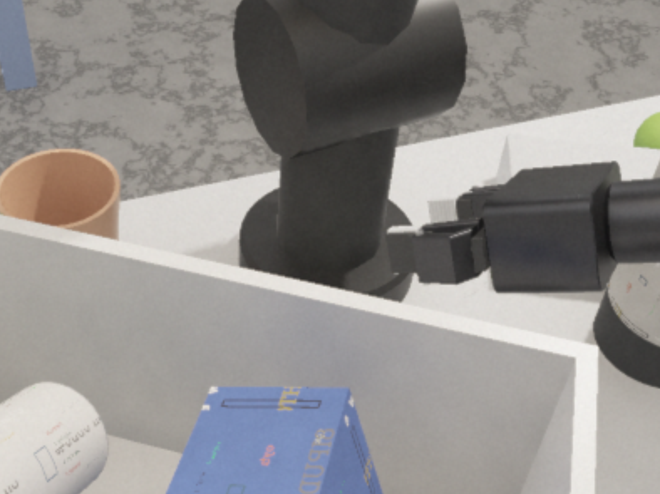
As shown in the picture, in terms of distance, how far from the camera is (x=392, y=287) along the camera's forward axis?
0.64 meters

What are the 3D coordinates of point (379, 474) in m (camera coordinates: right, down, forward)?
(0.028, 0.131, 0.535)

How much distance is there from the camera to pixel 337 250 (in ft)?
2.07

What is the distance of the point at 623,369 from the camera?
643mm

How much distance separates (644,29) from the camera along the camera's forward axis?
7.104ft

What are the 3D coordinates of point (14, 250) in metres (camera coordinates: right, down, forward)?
(-0.163, 0.002, 0.471)

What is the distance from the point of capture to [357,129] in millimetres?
545

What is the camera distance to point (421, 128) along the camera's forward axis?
1.83m

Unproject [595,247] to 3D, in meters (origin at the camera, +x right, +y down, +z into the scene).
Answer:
(0.128, 0.000, 0.449)

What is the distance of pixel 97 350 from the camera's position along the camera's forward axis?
515 millimetres

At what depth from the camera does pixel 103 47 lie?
1.96 metres

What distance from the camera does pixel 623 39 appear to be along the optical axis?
2.13 m
